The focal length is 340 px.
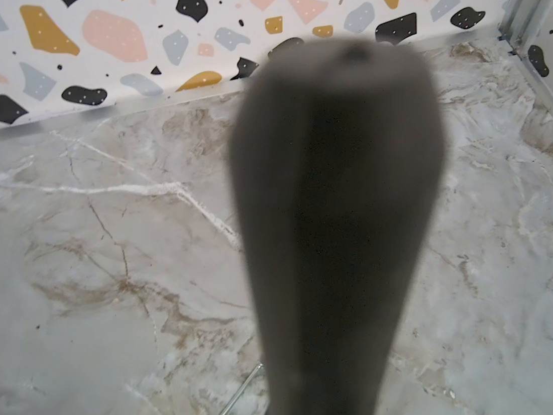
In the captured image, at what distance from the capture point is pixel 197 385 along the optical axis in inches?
10.64

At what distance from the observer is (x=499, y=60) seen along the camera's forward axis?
38.7cm

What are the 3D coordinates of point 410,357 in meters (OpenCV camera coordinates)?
(0.107, 0.111, 0.253)

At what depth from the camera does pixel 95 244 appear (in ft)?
1.134

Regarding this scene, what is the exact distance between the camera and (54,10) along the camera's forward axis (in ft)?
1.228

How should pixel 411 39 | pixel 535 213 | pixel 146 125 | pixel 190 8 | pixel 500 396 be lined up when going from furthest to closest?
1. pixel 411 39
2. pixel 146 125
3. pixel 190 8
4. pixel 535 213
5. pixel 500 396

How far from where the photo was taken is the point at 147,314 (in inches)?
11.99

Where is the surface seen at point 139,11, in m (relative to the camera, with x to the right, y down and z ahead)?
(-0.140, -0.192, 0.384)

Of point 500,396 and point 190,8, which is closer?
point 500,396

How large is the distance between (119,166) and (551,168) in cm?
45.0

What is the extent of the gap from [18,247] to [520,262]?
0.466 m

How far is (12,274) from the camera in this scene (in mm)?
343

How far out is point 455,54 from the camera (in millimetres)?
401

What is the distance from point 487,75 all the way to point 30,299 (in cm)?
52.2

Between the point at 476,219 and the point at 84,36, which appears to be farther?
the point at 84,36

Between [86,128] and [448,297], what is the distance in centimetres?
42.0

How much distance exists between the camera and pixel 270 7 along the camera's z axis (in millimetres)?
395

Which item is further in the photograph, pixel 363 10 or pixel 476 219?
pixel 363 10

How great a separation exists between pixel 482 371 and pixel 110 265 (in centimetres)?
33.1

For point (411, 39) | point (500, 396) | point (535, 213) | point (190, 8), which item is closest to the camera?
point (500, 396)

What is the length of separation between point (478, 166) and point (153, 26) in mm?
376

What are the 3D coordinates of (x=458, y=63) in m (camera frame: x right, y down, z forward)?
(0.224, -0.165, 0.394)

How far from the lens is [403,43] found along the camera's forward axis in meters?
0.448
